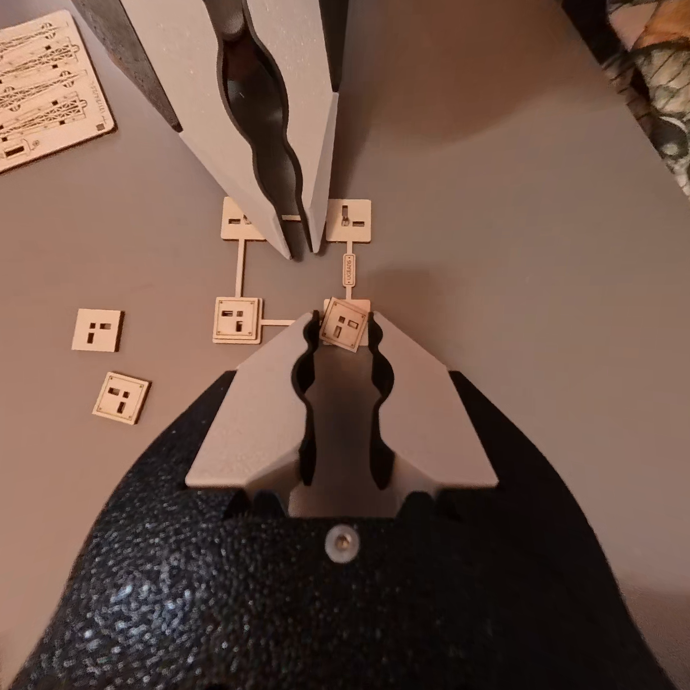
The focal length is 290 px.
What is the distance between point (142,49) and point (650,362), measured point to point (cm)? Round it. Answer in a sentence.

The direct distance between point (142,49) and point (650,362) works out to 26 cm.

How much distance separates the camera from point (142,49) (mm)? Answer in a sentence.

Point (142,49) appears at a camera distance of 98 mm.

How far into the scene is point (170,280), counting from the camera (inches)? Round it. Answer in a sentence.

Measured from the camera, point (170,280) is 6 in away.

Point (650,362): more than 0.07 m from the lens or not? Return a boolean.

true

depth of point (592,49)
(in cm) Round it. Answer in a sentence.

Relative to the camera, point (592,49) sits at a depth of 19 cm.

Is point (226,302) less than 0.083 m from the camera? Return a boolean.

false

